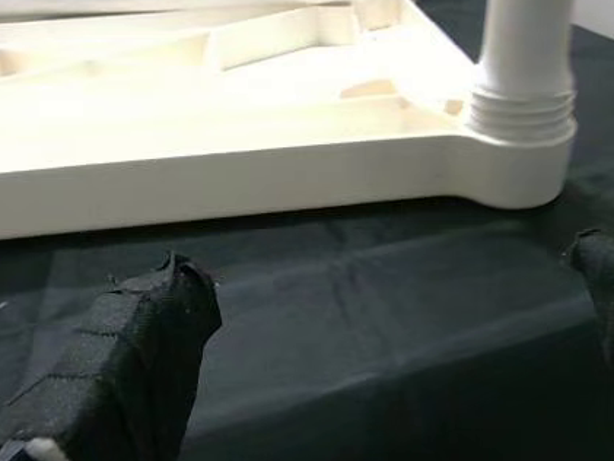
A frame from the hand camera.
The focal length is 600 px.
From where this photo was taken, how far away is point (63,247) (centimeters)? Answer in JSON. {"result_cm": 25.9}
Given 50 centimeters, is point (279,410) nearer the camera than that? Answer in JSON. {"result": true}
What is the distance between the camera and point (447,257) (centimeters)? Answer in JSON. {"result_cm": 23.6}
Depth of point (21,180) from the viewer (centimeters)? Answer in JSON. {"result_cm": 24.7}
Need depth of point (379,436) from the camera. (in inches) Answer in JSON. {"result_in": 7.4}
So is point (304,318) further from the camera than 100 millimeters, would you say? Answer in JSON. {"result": true}
